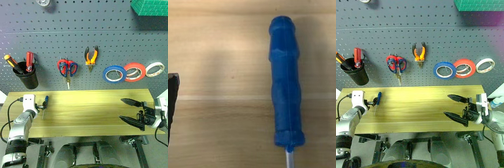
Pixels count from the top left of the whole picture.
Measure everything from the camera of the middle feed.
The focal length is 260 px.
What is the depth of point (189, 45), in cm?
19.3
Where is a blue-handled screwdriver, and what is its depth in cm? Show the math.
Pixel: (286, 86)
Edges: (274, 116), (300, 114)
Size in pixels = sqrt((300 - 274)**2 + (116 - 114)**2) = 26 px
Actual size ~ 1.5 cm
Depth = focal length * actual size / size in pixels = 260 * 1.5 / 26 = 15.0 cm
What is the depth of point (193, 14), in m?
0.20
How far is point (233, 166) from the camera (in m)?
0.16
